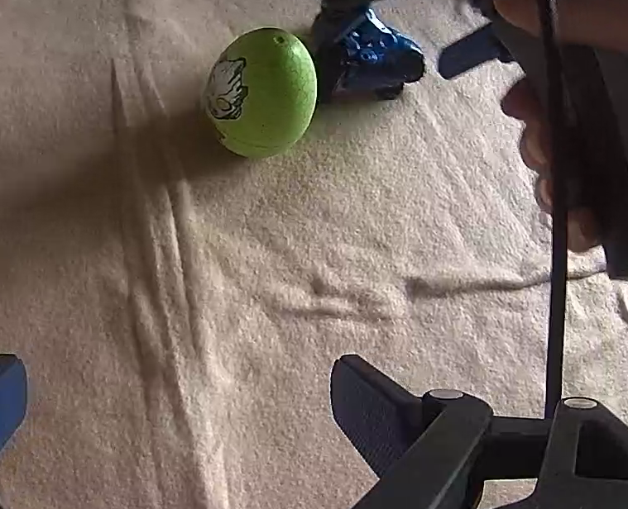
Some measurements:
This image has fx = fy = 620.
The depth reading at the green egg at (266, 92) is 24.3 cm.
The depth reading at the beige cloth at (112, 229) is 25.4 cm.
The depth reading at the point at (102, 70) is 28.2 cm.
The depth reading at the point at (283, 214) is 28.1 cm.
